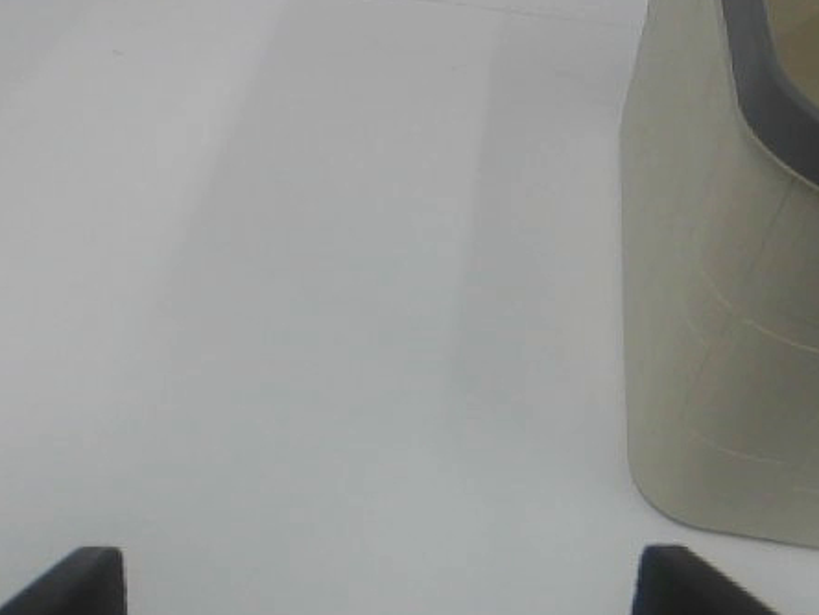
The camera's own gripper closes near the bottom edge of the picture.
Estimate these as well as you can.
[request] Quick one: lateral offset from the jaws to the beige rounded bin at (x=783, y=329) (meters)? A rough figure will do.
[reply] 0.14 right
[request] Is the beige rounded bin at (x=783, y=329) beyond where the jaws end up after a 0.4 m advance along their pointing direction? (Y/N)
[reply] N.
